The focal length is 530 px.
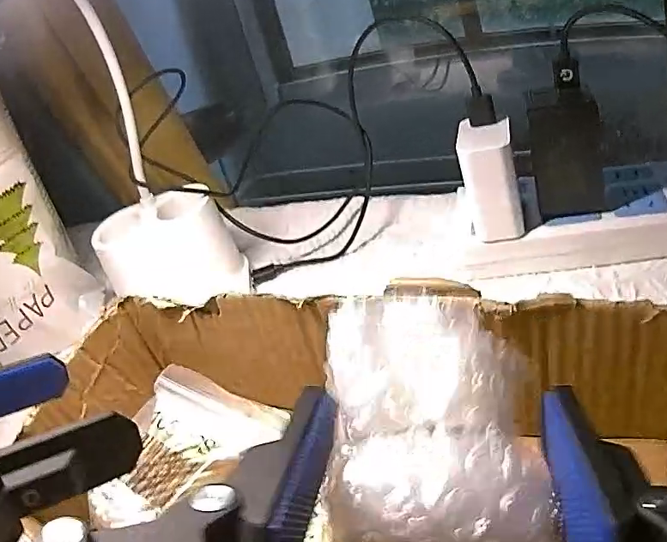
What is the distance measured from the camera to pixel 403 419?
0.108 metres

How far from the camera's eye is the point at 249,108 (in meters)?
0.470

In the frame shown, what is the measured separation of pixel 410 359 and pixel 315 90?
1.286 ft

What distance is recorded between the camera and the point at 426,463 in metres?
0.096

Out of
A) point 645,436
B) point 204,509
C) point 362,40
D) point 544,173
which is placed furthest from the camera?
point 362,40

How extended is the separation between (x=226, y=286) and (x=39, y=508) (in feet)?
0.816

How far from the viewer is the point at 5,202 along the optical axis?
1.021 feet

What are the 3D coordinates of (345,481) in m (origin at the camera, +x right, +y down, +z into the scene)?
(0.001, 0.042, 0.101)

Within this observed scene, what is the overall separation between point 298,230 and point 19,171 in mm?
215

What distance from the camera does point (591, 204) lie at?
26.4 cm

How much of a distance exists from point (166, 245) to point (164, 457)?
0.158 m

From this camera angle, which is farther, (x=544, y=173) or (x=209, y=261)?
(x=209, y=261)

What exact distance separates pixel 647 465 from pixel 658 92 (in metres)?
0.336

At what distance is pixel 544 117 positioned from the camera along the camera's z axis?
9.66 inches

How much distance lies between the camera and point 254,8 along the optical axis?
434 mm

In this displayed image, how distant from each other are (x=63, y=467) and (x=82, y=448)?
0.010 meters

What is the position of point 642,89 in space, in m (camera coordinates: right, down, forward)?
(0.253, -0.154, 0.369)

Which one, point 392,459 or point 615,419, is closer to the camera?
point 392,459

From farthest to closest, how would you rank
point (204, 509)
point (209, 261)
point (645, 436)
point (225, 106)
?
1. point (225, 106)
2. point (209, 261)
3. point (645, 436)
4. point (204, 509)

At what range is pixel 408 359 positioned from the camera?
0.370 ft

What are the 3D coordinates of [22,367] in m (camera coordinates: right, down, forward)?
(-0.130, 0.039, 0.189)

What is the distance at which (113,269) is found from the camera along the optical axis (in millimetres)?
335

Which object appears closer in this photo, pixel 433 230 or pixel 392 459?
pixel 392 459
